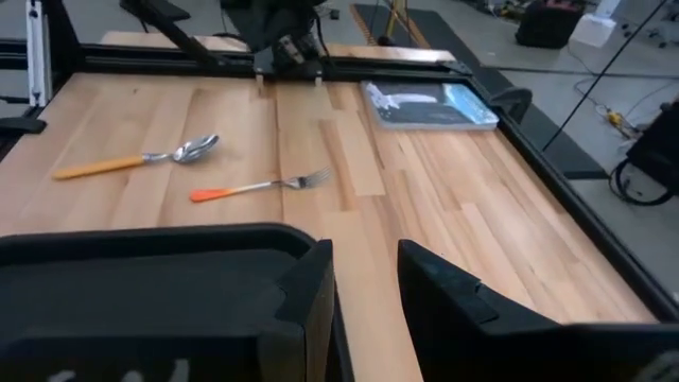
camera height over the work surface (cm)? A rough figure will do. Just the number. 32
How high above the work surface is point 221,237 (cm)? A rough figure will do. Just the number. 2
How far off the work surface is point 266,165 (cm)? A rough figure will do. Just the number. 0
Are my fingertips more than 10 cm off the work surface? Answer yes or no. yes
